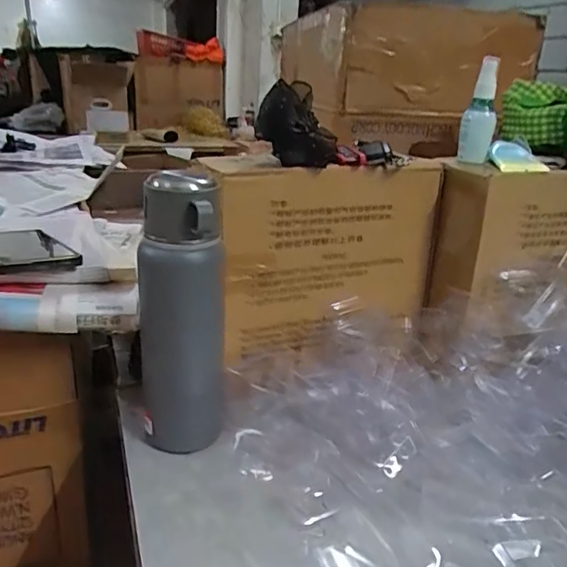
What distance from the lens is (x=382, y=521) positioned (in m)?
0.481

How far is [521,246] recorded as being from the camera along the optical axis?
662 mm

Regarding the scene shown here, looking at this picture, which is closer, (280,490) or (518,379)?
(280,490)

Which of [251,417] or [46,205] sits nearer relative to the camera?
[251,417]

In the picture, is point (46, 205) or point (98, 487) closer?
point (98, 487)

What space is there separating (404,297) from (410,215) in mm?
104

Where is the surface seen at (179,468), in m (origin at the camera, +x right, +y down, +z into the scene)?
(-0.102, 0.183, 0.533)

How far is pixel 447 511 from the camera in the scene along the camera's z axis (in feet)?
1.597

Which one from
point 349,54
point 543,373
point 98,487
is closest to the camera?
point 543,373

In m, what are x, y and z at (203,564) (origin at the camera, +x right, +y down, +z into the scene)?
(-0.064, 0.225, 0.434)

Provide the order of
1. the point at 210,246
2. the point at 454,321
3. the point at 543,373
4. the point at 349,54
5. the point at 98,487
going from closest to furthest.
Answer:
the point at 210,246 → the point at 543,373 → the point at 454,321 → the point at 98,487 → the point at 349,54

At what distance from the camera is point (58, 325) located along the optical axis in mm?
538

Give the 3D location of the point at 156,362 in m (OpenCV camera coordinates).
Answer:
(-0.132, 0.082, 0.564)

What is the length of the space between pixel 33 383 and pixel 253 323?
265 mm

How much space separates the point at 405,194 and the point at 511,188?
0.387ft

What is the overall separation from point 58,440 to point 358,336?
393mm

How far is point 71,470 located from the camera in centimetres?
69.3

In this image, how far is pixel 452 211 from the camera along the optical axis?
0.659 meters

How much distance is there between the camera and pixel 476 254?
63.7 centimetres

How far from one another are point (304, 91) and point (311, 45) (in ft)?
1.536

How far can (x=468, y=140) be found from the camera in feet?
2.183

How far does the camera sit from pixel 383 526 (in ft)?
1.561

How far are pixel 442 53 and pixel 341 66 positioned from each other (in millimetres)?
152
